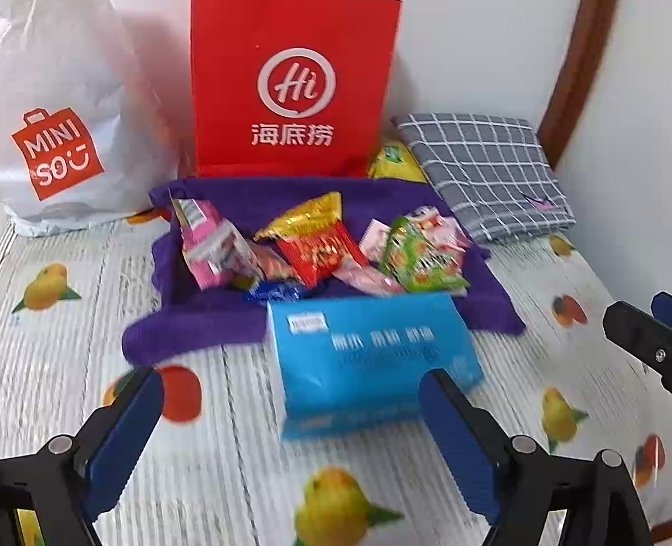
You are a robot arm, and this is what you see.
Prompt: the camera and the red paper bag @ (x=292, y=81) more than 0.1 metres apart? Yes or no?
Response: Yes

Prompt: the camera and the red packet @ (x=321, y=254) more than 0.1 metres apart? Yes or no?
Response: Yes

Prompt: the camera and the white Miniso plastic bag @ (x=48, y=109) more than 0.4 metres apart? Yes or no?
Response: No

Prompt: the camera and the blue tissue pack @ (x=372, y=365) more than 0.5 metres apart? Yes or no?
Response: No

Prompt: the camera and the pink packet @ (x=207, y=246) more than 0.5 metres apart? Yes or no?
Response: No

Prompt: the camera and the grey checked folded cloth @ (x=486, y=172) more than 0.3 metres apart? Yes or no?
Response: Yes

